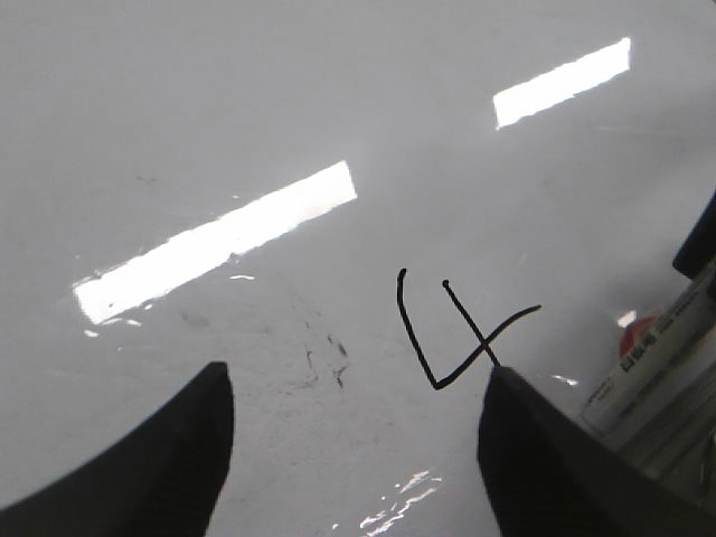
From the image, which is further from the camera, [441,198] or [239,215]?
[441,198]

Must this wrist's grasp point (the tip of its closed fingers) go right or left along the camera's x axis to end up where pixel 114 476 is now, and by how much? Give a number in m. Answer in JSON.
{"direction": "left", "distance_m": 0.031}

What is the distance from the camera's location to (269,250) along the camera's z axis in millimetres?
257

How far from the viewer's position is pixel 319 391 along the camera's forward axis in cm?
23.3

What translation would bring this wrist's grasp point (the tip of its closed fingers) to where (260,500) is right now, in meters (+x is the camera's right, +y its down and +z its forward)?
(-0.037, 0.063, 0.093)

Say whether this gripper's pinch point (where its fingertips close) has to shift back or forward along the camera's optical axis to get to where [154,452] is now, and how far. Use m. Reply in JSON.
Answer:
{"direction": "back", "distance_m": 0.038}

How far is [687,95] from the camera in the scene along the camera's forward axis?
15.91 inches

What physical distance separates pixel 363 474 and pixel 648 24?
40.4 centimetres

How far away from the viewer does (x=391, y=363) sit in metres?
0.247

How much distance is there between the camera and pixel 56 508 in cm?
6.5

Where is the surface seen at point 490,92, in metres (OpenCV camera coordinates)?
(0.083, -0.096, 0.347)

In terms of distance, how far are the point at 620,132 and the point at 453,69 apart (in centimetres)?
11.8

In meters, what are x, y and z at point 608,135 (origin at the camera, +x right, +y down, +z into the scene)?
(0.161, -0.071, 0.358)

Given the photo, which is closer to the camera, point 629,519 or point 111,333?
point 629,519

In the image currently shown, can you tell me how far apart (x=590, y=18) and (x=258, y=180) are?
11.65 inches

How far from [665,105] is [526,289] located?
20.5cm

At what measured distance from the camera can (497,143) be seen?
328mm

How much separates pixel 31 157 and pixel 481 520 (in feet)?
0.812

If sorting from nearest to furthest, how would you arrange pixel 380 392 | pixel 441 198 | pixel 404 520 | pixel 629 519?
pixel 629 519 → pixel 404 520 → pixel 380 392 → pixel 441 198

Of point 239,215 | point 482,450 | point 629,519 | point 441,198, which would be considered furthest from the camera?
point 441,198

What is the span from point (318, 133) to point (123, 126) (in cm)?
9.6

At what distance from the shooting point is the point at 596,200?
328mm

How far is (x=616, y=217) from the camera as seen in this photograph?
0.326m

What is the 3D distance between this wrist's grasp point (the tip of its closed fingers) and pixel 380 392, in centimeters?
12.8

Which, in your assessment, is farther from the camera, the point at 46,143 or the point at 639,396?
the point at 46,143

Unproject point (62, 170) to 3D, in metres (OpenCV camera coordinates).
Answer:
(-0.132, -0.034, 0.248)

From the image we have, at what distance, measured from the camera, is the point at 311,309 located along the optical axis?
24.9 cm
